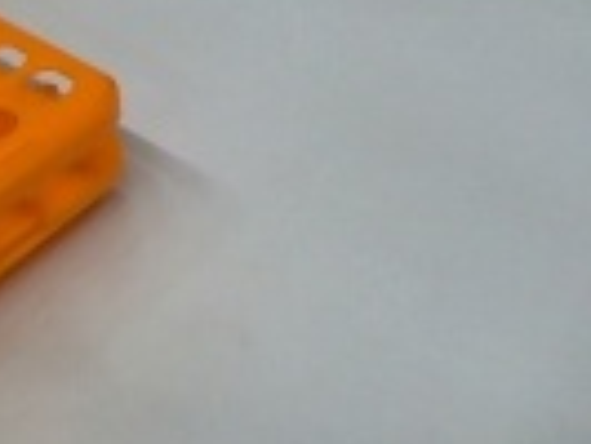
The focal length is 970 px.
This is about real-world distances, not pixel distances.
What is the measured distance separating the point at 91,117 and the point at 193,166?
0.06 m

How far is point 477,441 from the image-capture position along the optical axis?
0.26 metres

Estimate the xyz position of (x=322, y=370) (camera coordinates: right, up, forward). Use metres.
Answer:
(0.006, -0.040, 0.274)

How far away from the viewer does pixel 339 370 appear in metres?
0.27

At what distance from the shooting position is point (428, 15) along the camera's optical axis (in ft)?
1.28

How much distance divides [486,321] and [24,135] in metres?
0.14

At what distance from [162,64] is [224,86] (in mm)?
30

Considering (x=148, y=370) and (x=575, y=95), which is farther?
(x=575, y=95)

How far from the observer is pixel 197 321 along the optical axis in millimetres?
286

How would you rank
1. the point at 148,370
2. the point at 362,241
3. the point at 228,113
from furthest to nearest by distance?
the point at 228,113, the point at 362,241, the point at 148,370

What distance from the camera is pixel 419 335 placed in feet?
0.93

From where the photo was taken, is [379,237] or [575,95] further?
[575,95]

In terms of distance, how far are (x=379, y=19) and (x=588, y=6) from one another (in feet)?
0.27

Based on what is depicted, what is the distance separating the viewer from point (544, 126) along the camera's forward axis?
13.46 inches

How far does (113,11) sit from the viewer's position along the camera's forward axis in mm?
399

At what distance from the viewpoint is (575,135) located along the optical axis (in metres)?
0.34

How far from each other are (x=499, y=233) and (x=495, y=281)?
2.0 centimetres

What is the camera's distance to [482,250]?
0.30 metres

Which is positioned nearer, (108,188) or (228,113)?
(108,188)

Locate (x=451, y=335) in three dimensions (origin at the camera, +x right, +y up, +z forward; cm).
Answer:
(4.3, -3.1, 28.3)

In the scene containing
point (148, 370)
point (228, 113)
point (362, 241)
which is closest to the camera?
point (148, 370)

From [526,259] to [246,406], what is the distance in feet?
0.32

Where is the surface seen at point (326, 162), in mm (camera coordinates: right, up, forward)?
(10, 21, 332)
